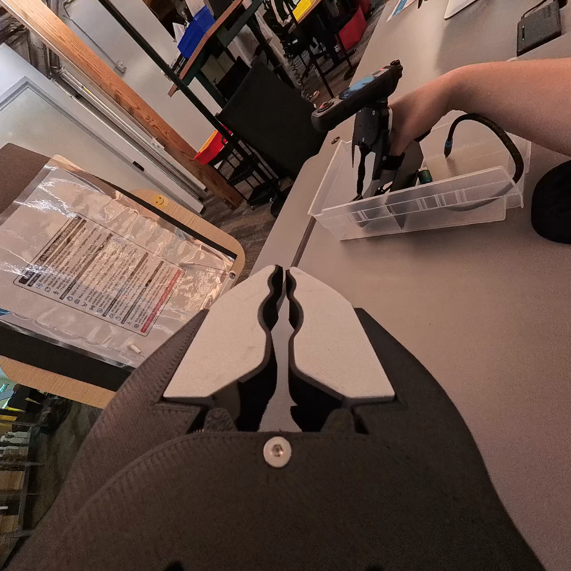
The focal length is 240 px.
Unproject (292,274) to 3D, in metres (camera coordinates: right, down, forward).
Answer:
(0.003, -0.005, 0.116)

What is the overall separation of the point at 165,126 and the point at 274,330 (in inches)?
117.06

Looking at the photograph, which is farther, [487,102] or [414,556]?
[487,102]

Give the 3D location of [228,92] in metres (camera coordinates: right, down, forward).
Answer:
(-0.598, -2.019, 2.504)

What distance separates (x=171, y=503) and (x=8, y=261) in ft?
1.492

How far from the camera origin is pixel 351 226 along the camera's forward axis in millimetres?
451

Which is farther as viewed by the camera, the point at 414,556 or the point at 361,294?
the point at 361,294

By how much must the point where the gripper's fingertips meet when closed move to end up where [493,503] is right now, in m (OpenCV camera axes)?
(0.041, 0.051, -0.098)

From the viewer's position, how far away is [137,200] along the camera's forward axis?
404 millimetres

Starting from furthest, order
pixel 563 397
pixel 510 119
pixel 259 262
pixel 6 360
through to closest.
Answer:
pixel 259 262
pixel 6 360
pixel 510 119
pixel 563 397

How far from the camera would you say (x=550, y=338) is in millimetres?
242

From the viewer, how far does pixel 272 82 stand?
1022 millimetres

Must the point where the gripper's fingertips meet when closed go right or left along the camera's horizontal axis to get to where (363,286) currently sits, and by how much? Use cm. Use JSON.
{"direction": "right", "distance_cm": 13.7}

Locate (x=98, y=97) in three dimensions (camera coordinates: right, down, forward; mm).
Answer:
(-2748, -2761, 3528)

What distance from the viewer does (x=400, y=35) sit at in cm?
94.1

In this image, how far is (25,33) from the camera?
2783 millimetres

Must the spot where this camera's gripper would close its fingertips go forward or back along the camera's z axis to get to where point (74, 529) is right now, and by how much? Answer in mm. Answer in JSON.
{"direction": "back", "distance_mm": 103}

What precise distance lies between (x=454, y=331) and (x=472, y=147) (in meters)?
0.344

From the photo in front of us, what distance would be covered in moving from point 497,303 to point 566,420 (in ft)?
0.401

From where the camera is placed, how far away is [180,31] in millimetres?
1738

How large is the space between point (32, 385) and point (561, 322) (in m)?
0.632

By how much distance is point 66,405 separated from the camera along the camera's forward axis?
3.648 m

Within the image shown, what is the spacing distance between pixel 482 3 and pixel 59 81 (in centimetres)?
490.8

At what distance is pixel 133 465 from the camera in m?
0.048

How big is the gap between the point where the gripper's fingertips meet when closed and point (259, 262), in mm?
551

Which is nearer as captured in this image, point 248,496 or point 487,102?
point 248,496

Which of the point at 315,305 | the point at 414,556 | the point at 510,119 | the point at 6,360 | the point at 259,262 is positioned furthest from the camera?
the point at 259,262
